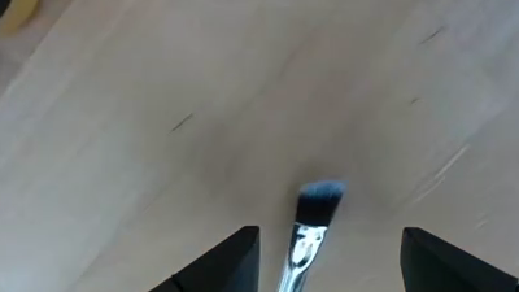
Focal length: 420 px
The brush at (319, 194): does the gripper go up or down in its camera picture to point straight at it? Up.
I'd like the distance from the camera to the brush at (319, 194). Roughly 0.112m.
